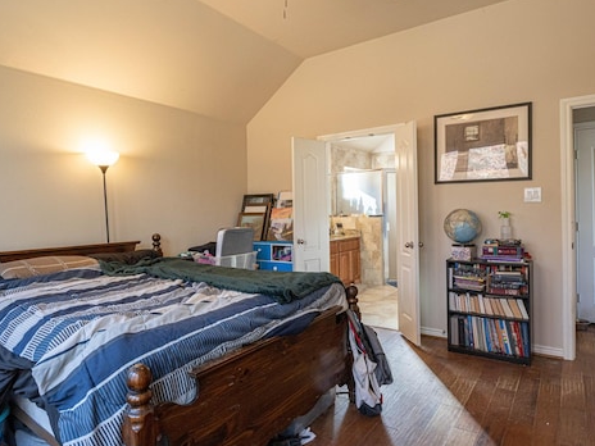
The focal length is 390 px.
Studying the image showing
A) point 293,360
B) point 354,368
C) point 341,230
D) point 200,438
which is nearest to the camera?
point 200,438

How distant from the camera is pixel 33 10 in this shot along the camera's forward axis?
271 centimetres

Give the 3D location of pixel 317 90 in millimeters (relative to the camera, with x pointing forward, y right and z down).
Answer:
(4512, 239, -1567)

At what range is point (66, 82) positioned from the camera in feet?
11.0

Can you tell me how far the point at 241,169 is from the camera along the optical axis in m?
5.12

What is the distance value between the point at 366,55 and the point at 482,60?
3.91 ft

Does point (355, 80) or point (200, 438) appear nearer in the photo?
point (200, 438)

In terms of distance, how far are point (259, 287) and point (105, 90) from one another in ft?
8.87

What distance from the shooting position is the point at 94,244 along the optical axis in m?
3.54

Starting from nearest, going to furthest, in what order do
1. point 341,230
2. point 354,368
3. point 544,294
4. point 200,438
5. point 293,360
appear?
point 200,438 < point 293,360 < point 354,368 < point 544,294 < point 341,230

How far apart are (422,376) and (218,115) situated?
3.62m

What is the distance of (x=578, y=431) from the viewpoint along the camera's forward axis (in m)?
2.21

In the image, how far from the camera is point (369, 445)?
2.14 meters

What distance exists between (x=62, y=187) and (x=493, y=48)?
399 centimetres

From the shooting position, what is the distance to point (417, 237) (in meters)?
3.59

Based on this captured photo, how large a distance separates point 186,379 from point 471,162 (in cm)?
315

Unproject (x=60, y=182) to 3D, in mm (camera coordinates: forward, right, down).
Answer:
(3324, -2019, -348)

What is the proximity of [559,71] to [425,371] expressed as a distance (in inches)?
107

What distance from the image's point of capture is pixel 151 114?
13.4 ft

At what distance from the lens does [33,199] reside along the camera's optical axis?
316 centimetres

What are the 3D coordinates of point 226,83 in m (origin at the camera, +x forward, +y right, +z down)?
(4.33, -0.80, -1.57)

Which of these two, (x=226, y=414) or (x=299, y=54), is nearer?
(x=226, y=414)
